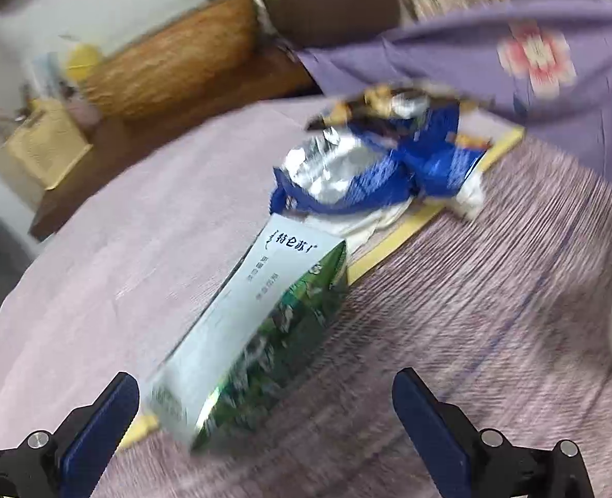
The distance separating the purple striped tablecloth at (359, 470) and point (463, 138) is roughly 7.2 inches.
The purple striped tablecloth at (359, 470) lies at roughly 4.9 inches from the camera.
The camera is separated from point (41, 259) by 12.2 inches.
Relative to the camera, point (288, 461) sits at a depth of 5.3 inches.
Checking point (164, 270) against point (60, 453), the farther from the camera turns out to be point (164, 270).
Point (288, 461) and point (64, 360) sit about 8.4 inches from each other.
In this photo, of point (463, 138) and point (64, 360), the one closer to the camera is point (463, 138).
